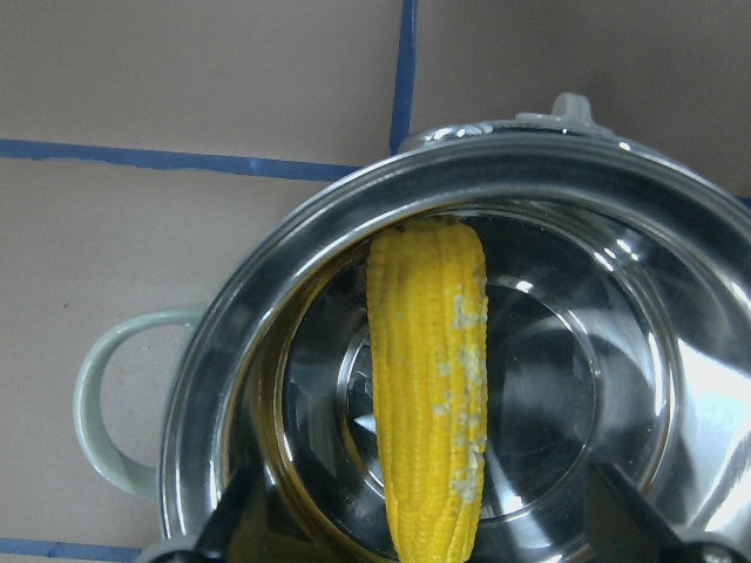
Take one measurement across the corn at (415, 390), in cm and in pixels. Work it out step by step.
Physical size ≈ 4.7 cm
Edges: (373, 390), (486, 390)
Size in pixels = 486 - 373 = 113 px
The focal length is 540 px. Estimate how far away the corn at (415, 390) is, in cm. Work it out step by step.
Depth = focal length × physical size / size in pixels = 540 × 4.7 / 113 = 22.5 cm
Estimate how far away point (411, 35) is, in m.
0.292
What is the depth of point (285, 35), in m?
0.293
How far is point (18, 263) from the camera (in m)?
0.313
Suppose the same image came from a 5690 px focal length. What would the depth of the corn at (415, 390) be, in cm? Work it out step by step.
Depth = focal length × physical size / size in pixels = 5690 × 4.7 / 113 = 236.7 cm
